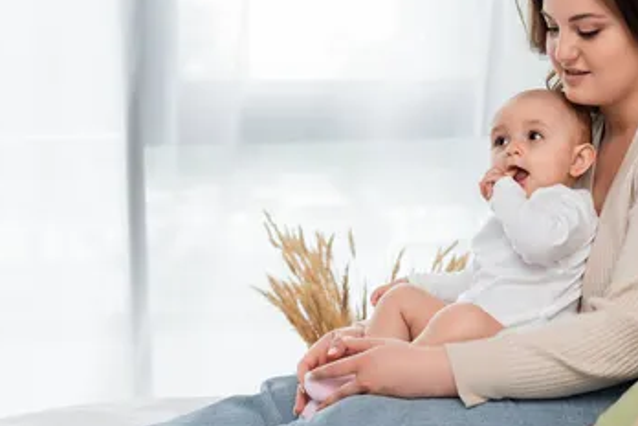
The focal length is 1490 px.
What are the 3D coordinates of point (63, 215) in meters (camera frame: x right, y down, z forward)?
(-0.62, 0.01, 3.60)

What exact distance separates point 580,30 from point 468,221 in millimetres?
1712

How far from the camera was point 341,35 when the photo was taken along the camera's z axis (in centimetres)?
370

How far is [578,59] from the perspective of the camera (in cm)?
214

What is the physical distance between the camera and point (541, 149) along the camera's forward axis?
217 cm

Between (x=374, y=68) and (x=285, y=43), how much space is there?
0.24 meters

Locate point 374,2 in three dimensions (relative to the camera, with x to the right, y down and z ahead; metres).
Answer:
(0.14, -0.52, 3.71)

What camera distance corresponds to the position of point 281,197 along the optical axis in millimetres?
3731

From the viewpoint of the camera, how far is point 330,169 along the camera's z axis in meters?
3.77

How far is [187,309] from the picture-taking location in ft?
12.1

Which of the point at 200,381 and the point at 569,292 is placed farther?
the point at 200,381

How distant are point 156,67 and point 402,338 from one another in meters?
1.62

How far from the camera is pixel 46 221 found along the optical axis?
11.8 ft

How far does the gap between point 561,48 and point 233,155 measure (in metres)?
1.64

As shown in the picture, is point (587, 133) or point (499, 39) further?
point (499, 39)

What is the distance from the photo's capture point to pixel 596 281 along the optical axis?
2.07 metres

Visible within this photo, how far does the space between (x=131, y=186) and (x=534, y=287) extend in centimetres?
174

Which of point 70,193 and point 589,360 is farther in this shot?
point 70,193

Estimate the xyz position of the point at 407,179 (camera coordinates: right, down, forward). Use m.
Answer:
(0.23, -0.09, 3.80)

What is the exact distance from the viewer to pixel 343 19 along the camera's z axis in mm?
3697

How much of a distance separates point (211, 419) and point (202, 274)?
5.18ft
